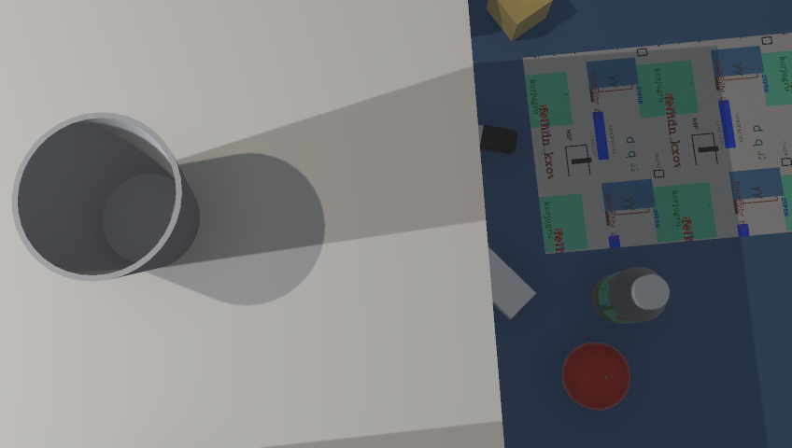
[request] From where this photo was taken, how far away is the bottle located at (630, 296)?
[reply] 27.4 inches
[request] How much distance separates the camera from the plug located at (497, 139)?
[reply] 31.9 inches
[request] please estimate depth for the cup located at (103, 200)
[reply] 18.7 inches
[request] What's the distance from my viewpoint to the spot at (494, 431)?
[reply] 18.0 inches
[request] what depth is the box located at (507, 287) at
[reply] 30.8 inches
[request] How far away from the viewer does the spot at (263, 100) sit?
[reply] 19.2 inches
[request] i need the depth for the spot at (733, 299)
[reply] 31.4 inches
